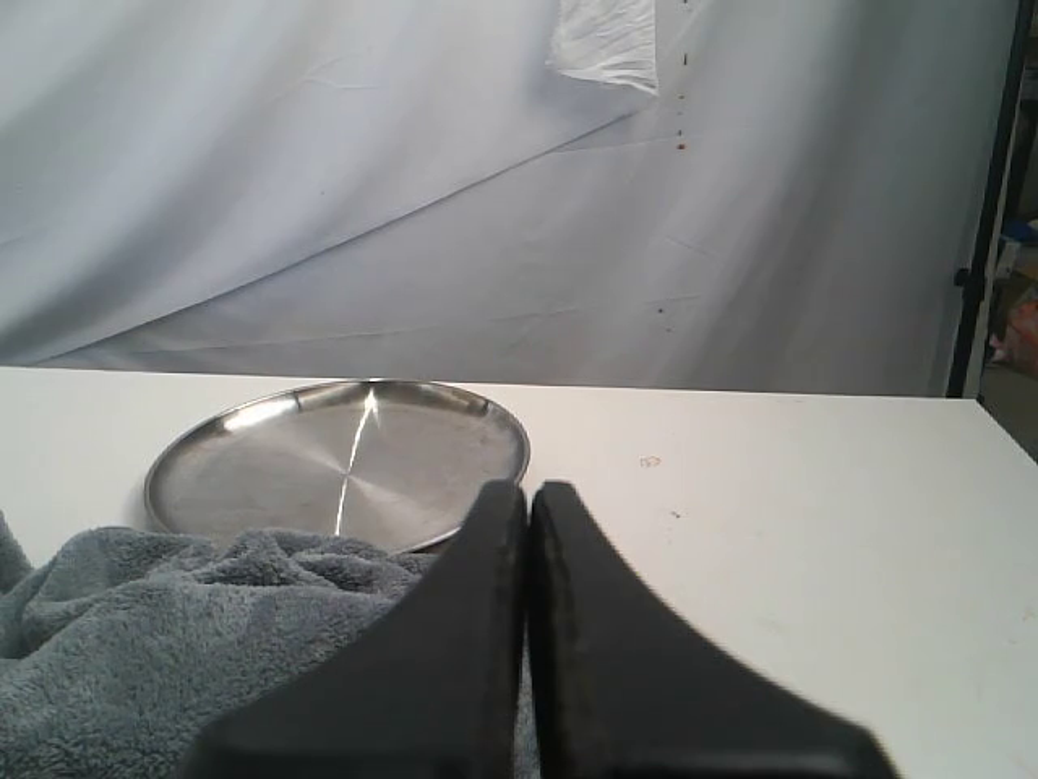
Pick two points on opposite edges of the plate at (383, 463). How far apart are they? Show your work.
Physical span ≈ 25.7 cm
Edges: (161, 454), (522, 472)
Span in the image = sqrt((522 - 161)^2 + (472 - 454)^2) = 361 px
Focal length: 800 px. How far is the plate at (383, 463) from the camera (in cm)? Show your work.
Distance = focal length * physical span / span in the image = 800 * 25.7 / 361 = 57.0 cm
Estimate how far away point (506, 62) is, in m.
1.125
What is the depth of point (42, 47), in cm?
110.6
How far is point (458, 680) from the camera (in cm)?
6.4
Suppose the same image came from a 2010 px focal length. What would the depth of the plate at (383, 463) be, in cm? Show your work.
Distance = focal length * physical span / span in the image = 2010 * 25.7 / 361 = 143.1 cm
